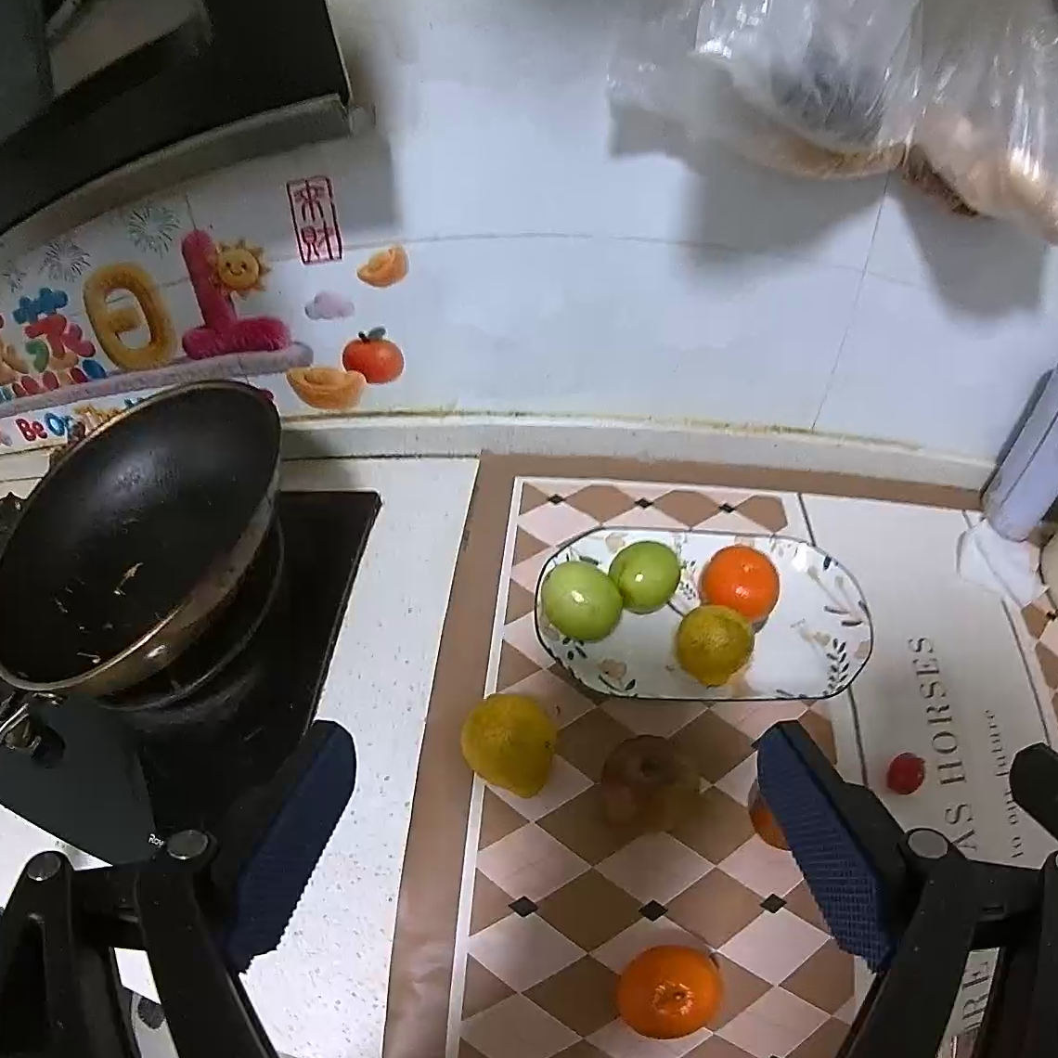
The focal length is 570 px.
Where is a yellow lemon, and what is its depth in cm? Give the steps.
Location: (505, 734)
Opposite edges: (466, 721), (552, 759)
Size in the image = √((552 − 466)² + (759 − 721)²) = 94 px
Actual size ≈ 5.9 cm
Distance = focal length × actual size / size in the image = 570 × 5.9 / 94 = 35.8 cm
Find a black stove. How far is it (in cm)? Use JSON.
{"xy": [149, 764], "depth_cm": 35.8}
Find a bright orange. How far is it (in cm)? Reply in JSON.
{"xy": [670, 990], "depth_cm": 24.5}
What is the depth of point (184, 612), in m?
0.285
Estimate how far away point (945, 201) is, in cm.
29.5
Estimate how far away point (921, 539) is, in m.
0.510
